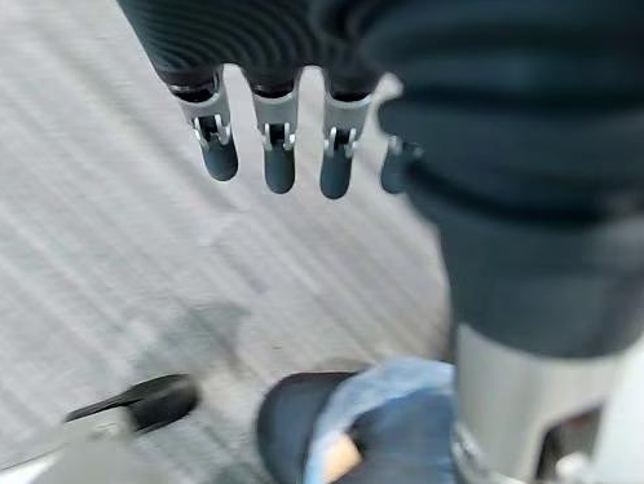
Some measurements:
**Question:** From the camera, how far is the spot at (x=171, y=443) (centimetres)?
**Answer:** Approximately 56.7cm

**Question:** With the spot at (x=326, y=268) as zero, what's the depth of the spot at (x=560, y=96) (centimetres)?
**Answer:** Approximately -62.9cm

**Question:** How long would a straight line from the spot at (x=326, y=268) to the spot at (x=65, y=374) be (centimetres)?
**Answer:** Approximately 38.9cm

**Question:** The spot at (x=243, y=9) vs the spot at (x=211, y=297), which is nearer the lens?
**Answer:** The spot at (x=243, y=9)

